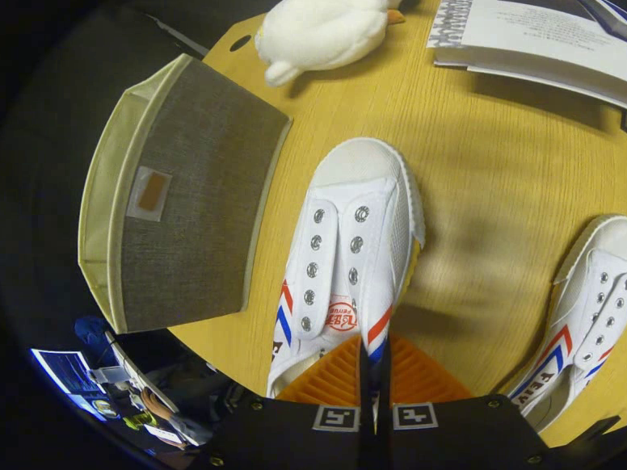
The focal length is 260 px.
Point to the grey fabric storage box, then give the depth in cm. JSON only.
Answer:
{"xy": [174, 197], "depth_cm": 20.1}

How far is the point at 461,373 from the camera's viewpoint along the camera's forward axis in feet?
0.650

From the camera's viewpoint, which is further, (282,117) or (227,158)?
(282,117)

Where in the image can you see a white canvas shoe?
(347, 253)

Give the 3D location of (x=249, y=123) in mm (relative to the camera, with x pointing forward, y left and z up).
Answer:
(252, 74, 131)

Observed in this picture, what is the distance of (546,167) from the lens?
170 mm

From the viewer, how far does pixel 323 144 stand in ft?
0.961

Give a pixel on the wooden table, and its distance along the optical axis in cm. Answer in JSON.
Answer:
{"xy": [497, 173], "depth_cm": 19.7}

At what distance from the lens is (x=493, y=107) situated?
7.77 inches

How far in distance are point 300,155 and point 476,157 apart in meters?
0.198

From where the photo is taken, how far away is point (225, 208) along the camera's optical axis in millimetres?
266

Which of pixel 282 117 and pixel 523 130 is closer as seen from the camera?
pixel 523 130

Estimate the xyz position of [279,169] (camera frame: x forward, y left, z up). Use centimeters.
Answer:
(32.1, 4.5, 9.1)

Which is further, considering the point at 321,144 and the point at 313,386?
the point at 321,144

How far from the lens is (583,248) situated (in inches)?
4.98

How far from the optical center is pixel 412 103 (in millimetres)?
242

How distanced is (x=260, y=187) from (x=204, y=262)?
119mm

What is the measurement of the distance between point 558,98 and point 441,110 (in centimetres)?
14.8

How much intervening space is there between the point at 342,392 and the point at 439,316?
0.171m

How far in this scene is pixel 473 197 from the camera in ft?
0.684

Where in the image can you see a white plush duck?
(323, 27)
